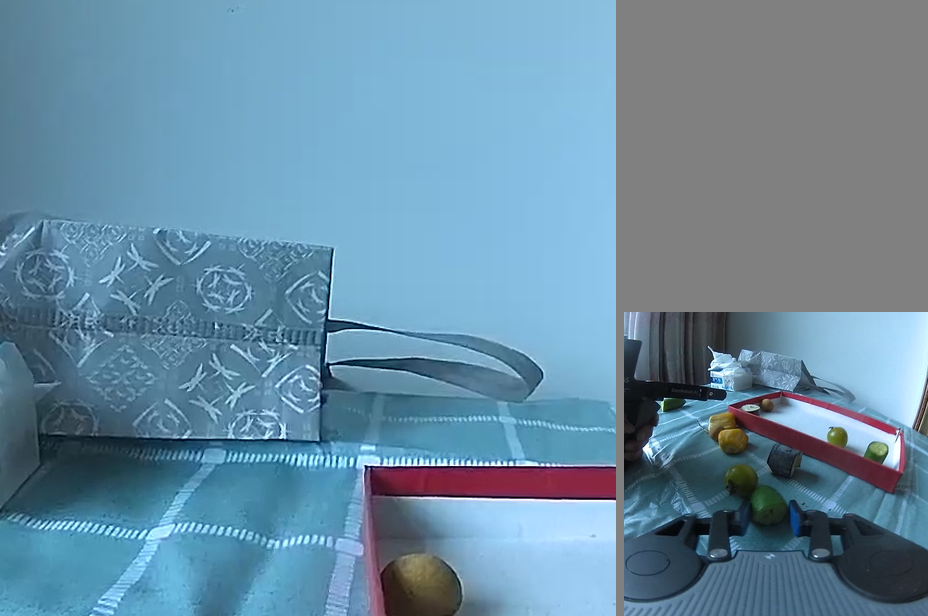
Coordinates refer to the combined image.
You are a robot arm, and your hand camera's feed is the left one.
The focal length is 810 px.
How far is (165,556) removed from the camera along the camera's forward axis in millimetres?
333

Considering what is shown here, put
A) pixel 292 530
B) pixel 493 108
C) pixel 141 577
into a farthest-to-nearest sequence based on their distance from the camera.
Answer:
pixel 493 108
pixel 292 530
pixel 141 577

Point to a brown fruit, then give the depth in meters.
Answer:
[421,590], 0.267 meters

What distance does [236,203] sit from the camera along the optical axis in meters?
0.774

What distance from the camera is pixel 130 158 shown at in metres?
0.780

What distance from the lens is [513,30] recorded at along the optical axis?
721mm

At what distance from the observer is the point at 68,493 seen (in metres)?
0.405

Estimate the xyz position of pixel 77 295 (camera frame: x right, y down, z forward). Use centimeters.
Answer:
(-13.9, -1.0, 48.2)

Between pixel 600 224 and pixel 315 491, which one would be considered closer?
pixel 315 491

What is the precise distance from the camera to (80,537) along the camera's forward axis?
35.3 cm

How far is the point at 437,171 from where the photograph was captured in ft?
2.457

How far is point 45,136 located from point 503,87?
44.8 centimetres

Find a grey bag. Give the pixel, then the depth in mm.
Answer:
(156, 332), 484 mm

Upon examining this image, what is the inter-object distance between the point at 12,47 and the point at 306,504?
61.4 centimetres

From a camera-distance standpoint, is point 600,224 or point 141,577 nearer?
point 141,577

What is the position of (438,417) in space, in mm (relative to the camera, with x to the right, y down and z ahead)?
(89, 73, 545)

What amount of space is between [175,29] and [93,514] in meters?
0.534

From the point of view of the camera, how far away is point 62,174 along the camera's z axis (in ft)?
2.585

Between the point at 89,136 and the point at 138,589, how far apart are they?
0.575m
